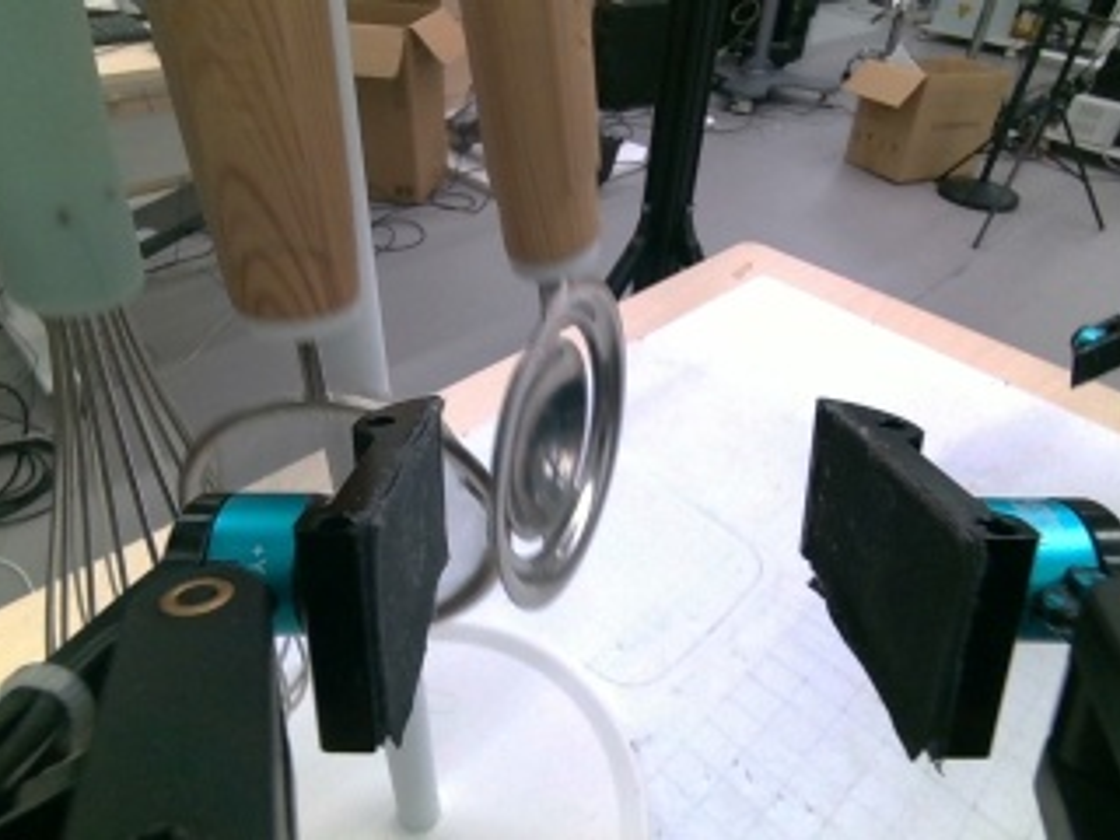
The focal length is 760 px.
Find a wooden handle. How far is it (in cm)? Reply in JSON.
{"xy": [246, 50], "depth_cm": 10.1}
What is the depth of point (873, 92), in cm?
275.4
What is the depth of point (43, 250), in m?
0.13
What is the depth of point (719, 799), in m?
0.37
